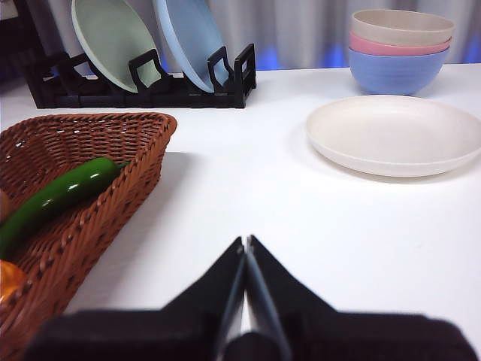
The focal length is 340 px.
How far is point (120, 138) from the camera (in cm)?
40.0
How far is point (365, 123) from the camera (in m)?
0.47
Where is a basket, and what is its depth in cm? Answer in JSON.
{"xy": [105, 195], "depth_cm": 26.0}
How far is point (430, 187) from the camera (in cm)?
34.2
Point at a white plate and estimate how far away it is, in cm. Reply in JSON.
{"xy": [394, 134], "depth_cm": 43.8}
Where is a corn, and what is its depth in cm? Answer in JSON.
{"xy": [7, 280], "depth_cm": 22.5}
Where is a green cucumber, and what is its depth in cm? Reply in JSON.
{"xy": [56, 195], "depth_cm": 31.1}
